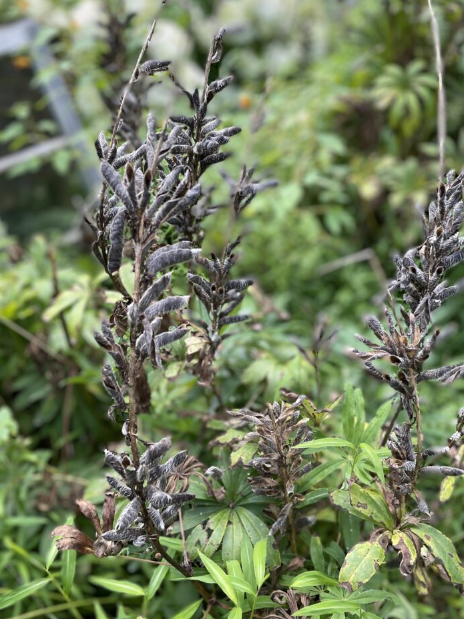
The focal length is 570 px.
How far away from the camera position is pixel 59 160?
6.42 feet

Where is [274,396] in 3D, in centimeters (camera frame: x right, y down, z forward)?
(7, 15, 96)

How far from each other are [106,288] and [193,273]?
38 centimetres

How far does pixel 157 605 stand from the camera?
985 millimetres

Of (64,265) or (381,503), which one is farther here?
(64,265)

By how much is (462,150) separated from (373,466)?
53.9 inches

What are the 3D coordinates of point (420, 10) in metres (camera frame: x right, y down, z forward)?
(0.61, -0.97, 1.86)

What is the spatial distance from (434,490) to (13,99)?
2253 millimetres

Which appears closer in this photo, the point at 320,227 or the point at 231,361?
the point at 231,361

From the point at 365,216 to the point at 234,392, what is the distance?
1124 millimetres

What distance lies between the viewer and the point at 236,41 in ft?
10.5

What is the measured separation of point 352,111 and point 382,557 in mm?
1747

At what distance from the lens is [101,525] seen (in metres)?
0.68

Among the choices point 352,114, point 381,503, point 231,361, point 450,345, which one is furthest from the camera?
point 352,114

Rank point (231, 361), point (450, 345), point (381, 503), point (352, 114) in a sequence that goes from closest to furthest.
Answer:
point (381, 503) < point (231, 361) < point (450, 345) < point (352, 114)

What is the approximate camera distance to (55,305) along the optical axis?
46.3 inches

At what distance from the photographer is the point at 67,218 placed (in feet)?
8.48

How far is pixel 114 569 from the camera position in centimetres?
118

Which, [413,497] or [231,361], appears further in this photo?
[231,361]

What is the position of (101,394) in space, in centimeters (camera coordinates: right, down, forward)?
(-31, 20, 135)

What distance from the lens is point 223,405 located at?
0.95m

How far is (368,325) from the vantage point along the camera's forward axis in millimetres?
683

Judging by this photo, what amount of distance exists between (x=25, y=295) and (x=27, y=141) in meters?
1.19
